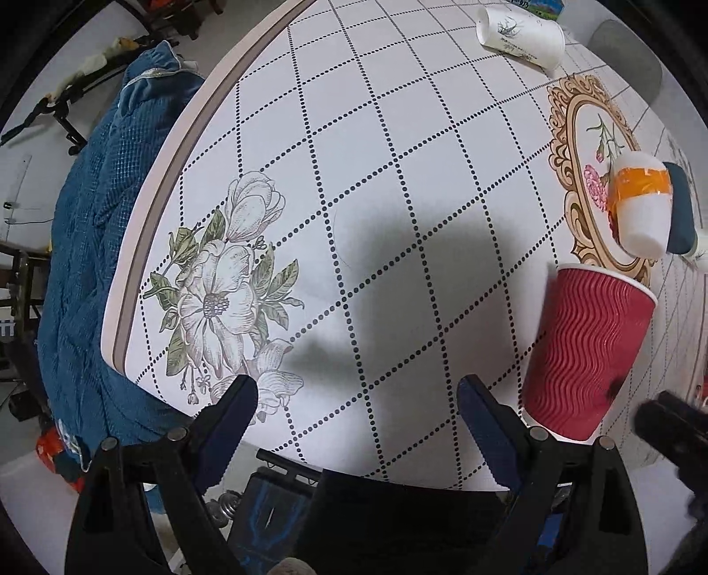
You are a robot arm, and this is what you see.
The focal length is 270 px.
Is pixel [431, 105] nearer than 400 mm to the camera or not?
Yes.
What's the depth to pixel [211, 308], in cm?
About 21.4 cm.
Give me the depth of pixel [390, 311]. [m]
The camera is 0.212 m from pixel [390, 311].
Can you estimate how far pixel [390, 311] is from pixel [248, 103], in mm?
approx 257 mm
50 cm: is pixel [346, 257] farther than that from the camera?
No.
